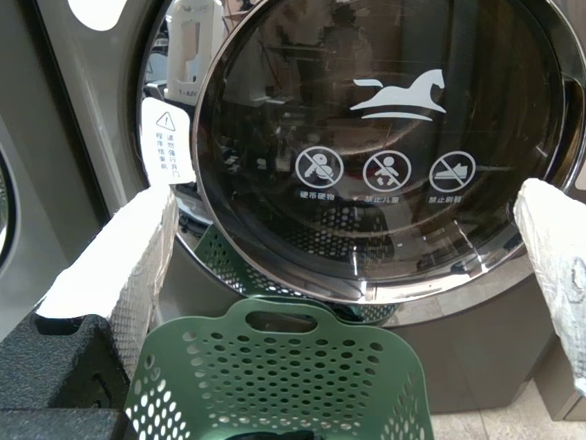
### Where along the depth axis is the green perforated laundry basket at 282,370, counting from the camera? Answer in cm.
70.4 cm

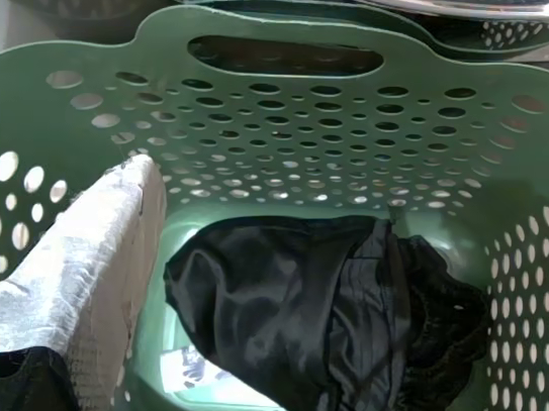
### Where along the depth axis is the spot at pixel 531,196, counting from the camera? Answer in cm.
44.7 cm

